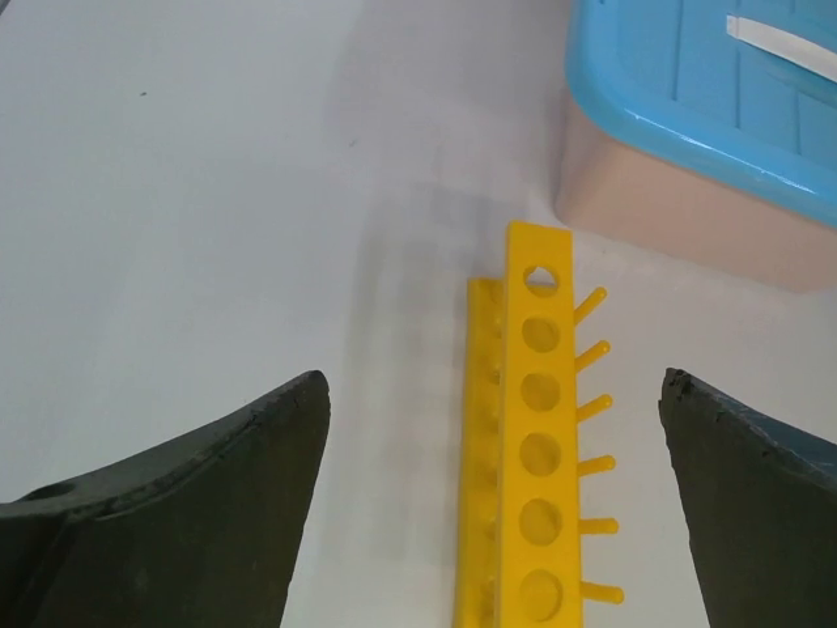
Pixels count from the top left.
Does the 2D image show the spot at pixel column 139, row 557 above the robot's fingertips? No.
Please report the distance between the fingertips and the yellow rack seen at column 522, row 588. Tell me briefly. 15.3 cm in a straight line.
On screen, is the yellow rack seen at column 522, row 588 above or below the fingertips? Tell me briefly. The yellow rack seen at column 522, row 588 appears below the fingertips in the picture.
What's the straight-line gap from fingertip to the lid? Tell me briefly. That's about 33.2 cm.
